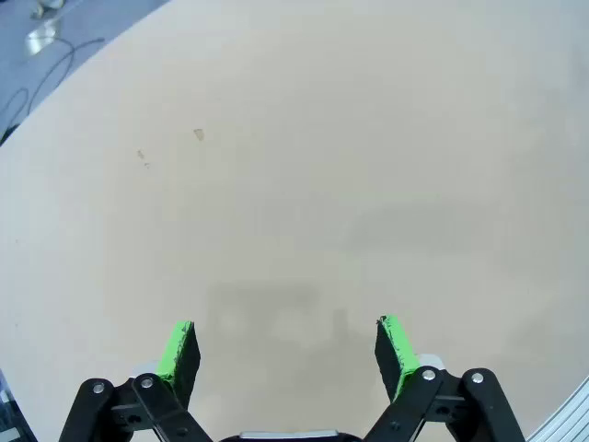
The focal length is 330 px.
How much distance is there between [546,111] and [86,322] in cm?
49.5

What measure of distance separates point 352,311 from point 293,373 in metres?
0.069

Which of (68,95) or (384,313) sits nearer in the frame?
(384,313)

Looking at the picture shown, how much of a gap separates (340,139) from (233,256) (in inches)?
5.04

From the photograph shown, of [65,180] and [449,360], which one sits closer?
[449,360]

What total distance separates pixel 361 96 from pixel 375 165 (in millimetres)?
64

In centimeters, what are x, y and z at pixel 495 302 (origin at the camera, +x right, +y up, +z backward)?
(17.3, -6.2, -23.6)

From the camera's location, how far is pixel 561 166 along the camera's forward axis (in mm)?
241

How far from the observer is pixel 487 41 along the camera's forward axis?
26.4cm

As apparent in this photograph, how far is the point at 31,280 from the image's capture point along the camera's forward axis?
27.8 cm

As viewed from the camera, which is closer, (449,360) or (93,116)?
(449,360)

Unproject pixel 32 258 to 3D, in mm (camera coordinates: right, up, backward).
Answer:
(-271, -32, -281)

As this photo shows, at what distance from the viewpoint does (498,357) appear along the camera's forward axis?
0.232 meters

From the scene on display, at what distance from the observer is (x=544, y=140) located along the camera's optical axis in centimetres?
24.6

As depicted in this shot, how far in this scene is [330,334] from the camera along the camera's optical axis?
248 mm

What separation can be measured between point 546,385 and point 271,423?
0.259 m

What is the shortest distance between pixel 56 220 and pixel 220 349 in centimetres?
21.0

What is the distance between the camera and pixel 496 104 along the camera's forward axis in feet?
0.838

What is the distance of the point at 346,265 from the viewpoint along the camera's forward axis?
0.252 metres

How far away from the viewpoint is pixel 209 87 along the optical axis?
11.08 inches

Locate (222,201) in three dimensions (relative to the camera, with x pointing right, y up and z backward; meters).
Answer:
(-0.053, 0.022, -0.265)
